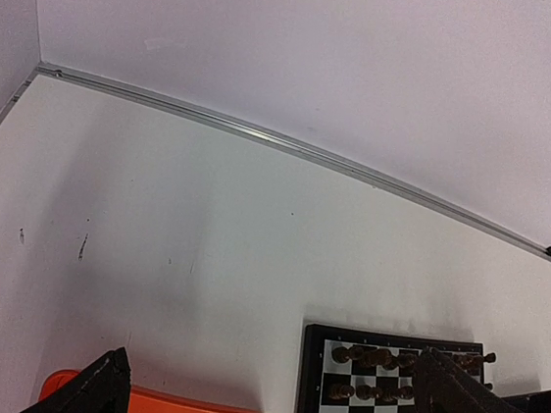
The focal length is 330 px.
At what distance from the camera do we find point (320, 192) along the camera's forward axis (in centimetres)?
40.6

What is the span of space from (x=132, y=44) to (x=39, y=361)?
1.126ft

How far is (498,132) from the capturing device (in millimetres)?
395

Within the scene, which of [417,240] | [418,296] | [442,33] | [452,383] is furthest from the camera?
[417,240]

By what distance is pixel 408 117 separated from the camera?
0.399 m

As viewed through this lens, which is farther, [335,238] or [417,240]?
[417,240]

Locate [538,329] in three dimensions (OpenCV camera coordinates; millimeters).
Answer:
(517, 241, 484)

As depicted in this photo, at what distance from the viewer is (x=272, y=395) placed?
0.271m

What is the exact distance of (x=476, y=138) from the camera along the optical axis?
411 mm

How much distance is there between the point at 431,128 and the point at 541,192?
12.23 inches

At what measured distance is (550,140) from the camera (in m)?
0.385

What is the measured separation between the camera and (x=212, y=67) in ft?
1.192

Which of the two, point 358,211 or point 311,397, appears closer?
point 311,397

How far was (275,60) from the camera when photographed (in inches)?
13.78

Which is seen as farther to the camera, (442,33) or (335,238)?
(335,238)

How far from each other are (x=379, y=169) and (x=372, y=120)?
102mm

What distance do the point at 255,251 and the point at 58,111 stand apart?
0.900 ft

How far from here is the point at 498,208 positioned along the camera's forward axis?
546 millimetres

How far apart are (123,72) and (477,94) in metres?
0.447

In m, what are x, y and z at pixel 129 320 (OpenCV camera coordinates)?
(-0.124, 0.097, 0.255)

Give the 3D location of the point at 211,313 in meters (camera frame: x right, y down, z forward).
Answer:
(-0.058, 0.097, 0.288)

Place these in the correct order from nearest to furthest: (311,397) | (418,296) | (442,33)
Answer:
(311,397), (442,33), (418,296)

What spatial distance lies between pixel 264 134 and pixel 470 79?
27.2 cm
